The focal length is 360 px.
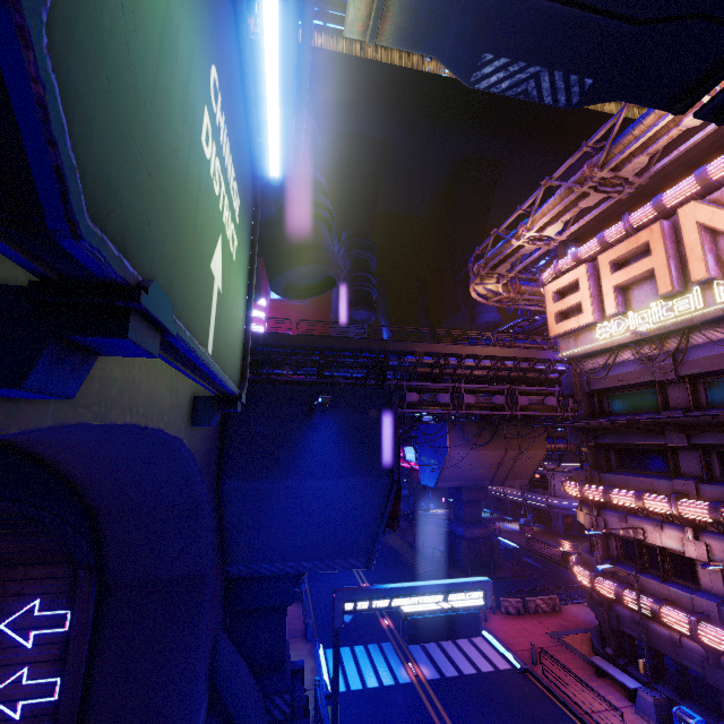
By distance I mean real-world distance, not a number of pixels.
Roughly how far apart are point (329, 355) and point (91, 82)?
9.97 metres

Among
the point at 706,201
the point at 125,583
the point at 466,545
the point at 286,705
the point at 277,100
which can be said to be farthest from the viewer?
the point at 466,545

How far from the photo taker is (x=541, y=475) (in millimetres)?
50594

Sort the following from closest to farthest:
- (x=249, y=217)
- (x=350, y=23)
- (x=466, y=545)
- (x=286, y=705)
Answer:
(x=350, y=23) < (x=249, y=217) < (x=286, y=705) < (x=466, y=545)

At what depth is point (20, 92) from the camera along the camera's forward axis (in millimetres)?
1196

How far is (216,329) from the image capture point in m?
5.16

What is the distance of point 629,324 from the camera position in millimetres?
17844

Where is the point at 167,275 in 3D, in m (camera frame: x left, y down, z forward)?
(1.61, -0.72, 3.00)

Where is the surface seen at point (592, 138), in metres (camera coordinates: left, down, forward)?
(-10.79, -10.47, 16.97)

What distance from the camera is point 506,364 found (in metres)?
30.2

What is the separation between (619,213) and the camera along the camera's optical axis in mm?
23391

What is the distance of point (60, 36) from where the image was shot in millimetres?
1519

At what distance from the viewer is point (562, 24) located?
3406 millimetres

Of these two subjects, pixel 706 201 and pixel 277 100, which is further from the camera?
pixel 706 201

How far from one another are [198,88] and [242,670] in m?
14.0

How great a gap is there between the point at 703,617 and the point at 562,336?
46.1 ft

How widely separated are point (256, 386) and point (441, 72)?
278 ft

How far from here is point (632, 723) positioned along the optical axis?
15.5m

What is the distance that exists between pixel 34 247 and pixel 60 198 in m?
0.39

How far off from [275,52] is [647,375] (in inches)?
805

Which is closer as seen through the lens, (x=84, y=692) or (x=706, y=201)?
(x=84, y=692)

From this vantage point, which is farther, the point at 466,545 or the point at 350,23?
the point at 466,545

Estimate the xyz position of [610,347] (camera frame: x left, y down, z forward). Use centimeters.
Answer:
(-1310, -75, 1909)
